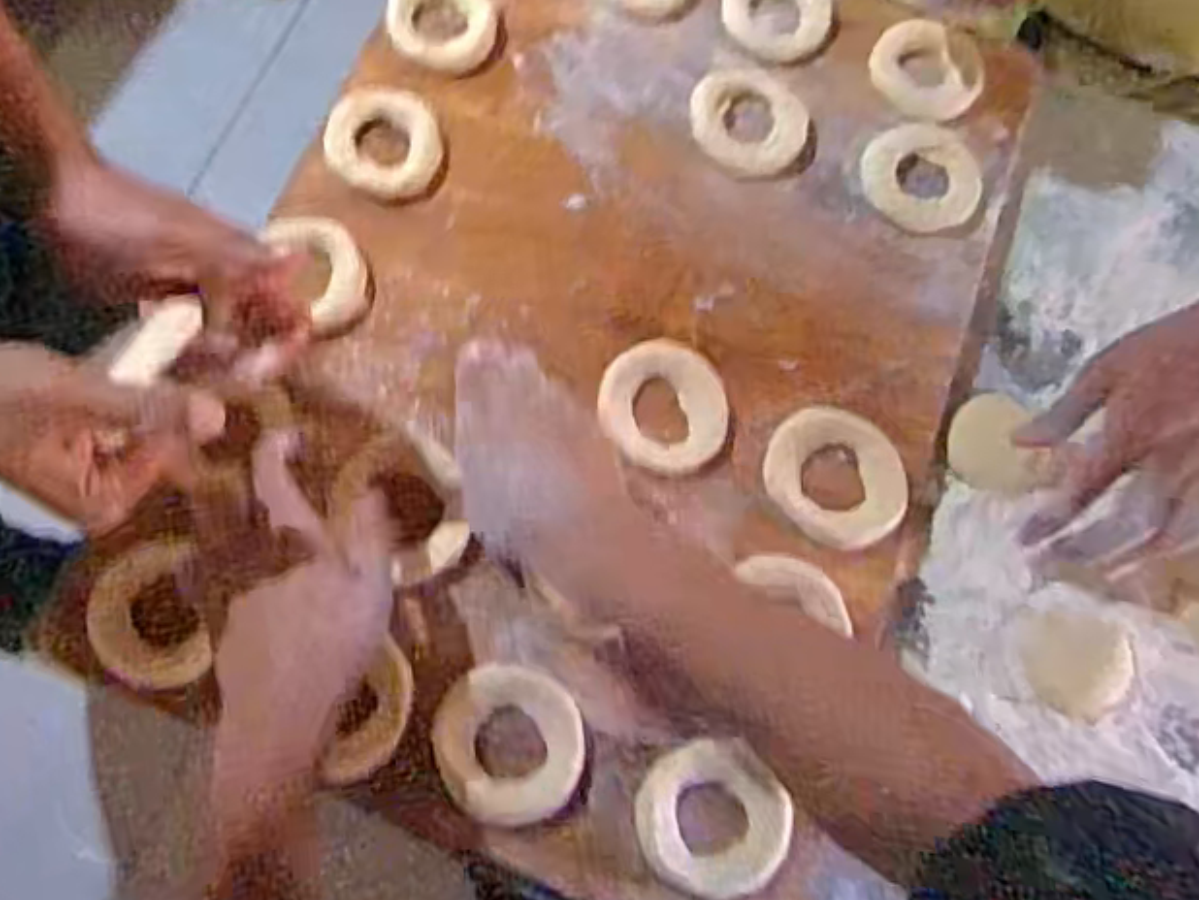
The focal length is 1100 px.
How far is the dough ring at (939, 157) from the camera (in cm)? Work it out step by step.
Edges: (859, 180), (983, 180)
Physical size ≈ 8.1 cm
Size in pixels = 983 − 859 = 124 px
Distance from the camera = focal length × physical size / size in pixels = 1100 × 8.1 / 124 = 71.9 cm
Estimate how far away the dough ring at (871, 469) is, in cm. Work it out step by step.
Edges: (762, 480), (908, 481)
Physical size ≈ 8.6 cm
Size in pixels = √((908 − 762)² + (481 − 480)²) = 146 px
Distance from the camera = focal length × physical size / size in pixels = 1100 × 8.6 / 146 = 64.8 cm
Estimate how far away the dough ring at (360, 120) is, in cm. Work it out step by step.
Edges: (321, 143), (444, 143)
Physical size ≈ 7.8 cm
Size in pixels = 444 − 321 = 123 px
Distance from the camera = focal length × physical size / size in pixels = 1100 × 7.8 / 123 = 69.8 cm
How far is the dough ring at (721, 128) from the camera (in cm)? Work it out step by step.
Edges: (689, 122), (810, 122)
Physical size ≈ 7.9 cm
Size in pixels = 810 − 689 = 121 px
Distance from the camera = focal length × physical size / size in pixels = 1100 × 7.9 / 121 = 71.8 cm
